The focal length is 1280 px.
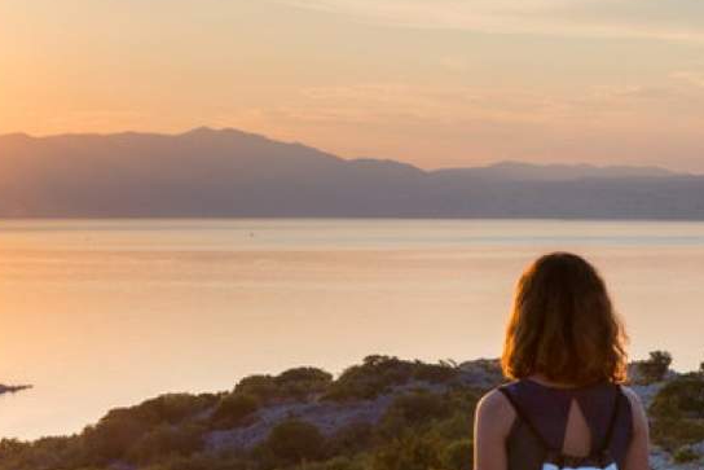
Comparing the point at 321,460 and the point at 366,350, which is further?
the point at 366,350

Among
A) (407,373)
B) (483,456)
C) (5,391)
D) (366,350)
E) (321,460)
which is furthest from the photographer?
(366,350)

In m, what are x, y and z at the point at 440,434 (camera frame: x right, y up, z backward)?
(2.30, -5.18, -33.23)

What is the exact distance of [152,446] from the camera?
39.2 m

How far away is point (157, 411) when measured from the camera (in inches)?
1738

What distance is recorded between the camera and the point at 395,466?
27.2m

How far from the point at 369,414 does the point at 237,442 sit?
14.9 feet

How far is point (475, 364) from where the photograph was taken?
184 feet

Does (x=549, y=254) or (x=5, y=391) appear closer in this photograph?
(x=549, y=254)

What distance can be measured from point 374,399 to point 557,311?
40.5m

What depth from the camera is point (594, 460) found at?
13.3 feet

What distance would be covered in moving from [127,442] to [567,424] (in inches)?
1493

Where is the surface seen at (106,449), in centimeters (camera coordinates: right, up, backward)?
(-788, -690, -4031)

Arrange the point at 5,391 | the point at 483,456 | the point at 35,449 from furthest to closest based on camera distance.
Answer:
the point at 5,391 → the point at 35,449 → the point at 483,456

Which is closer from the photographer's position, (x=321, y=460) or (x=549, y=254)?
(x=549, y=254)

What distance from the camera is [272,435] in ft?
120

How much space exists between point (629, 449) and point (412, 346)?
244 feet

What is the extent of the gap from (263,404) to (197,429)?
4.02 meters

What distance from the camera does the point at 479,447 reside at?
4.06m

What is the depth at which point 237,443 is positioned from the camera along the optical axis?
128ft

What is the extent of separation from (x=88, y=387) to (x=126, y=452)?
2362 centimetres

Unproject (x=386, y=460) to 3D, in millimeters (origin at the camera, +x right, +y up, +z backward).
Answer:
(745, -4890, -27632)

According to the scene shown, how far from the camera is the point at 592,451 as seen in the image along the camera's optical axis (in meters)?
4.07
